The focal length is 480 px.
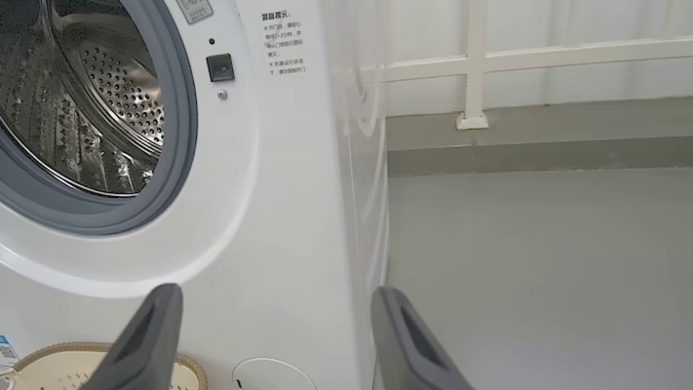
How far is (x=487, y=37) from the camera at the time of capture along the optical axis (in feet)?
3.828

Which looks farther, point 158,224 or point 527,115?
point 527,115

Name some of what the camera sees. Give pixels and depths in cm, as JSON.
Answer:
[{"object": "white railing", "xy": [614, 52], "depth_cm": 112.6}]

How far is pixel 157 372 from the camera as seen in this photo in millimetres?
76

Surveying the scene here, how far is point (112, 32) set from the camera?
681 millimetres

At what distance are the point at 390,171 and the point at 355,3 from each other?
730 millimetres

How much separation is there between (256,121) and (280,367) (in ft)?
0.942

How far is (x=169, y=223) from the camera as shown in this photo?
480 millimetres

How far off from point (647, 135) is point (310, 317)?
913 mm

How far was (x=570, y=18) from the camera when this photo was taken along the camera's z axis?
3.684ft

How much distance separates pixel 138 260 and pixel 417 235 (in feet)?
1.912

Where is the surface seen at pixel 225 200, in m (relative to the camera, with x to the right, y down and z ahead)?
(-0.116, 0.005, 0.452)

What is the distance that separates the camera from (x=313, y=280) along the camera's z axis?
46.4 centimetres

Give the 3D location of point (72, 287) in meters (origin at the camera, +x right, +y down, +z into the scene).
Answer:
(-0.327, 0.111, 0.529)

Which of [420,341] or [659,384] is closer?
[420,341]

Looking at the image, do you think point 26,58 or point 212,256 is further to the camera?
point 26,58

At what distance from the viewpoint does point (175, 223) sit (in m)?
0.477

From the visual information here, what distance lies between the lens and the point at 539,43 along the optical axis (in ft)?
3.818
